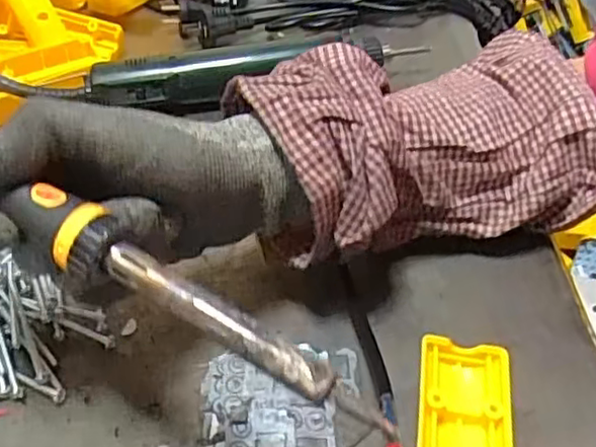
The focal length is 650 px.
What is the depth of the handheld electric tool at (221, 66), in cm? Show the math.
Edge pixels: (86, 94), (427, 51)
Real size parallel to the image plane ≈ 25.1 cm
Size in pixels = √((427 − 86)² + (94 − 51)²) = 344 px
Depth = focal length × real size / size in pixels = 650 × 25.1 / 344 = 47.4 cm
